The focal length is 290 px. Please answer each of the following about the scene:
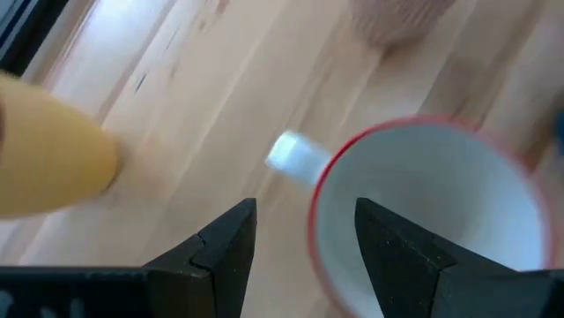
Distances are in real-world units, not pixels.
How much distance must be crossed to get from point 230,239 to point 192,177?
16.6 cm

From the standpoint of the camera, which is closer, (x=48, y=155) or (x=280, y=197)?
(x=48, y=155)

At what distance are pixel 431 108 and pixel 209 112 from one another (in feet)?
0.56

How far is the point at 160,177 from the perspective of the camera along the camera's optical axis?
9.00 inches

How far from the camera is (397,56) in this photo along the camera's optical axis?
0.22m

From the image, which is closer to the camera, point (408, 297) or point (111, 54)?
point (408, 297)

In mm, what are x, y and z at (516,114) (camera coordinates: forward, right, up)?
(203, 168, 34)

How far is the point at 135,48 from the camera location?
245 mm

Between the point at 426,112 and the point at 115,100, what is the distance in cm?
25.2

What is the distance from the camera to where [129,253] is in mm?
224

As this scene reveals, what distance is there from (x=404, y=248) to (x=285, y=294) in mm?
157

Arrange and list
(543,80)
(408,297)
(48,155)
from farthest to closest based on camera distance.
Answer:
(543,80) > (48,155) > (408,297)

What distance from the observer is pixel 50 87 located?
250mm

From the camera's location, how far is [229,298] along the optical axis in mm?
68

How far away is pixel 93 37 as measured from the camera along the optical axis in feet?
0.82

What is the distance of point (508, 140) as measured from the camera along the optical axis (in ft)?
0.66

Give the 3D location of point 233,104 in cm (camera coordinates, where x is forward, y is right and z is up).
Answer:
(22.9, -4.0, 4.5)
